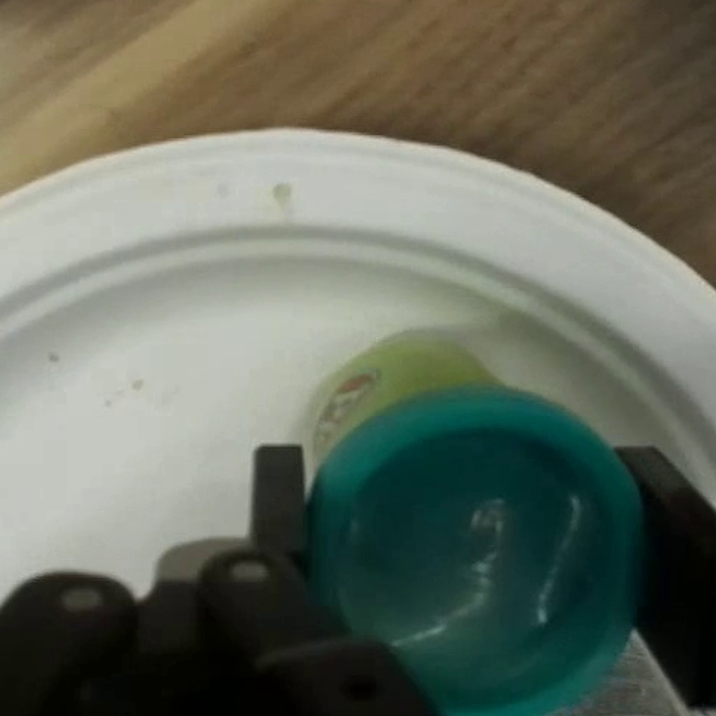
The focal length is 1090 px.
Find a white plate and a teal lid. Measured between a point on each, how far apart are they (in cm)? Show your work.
White plate: at (23, 413), depth: about 20.7 cm
Teal lid: at (477, 551), depth: about 15.6 cm
Gap in the image plane: about 7.8 cm
Depth gap = 20.7 - 15.6 = 5.1 cm
Total distance = sqrt(gap in the image plane^2 + depth gap^2) = sqrt(7.8^2 + 5.1^2) = 9.3 cm
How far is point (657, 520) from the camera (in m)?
0.148
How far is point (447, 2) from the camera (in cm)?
18.6
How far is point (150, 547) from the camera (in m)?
0.218
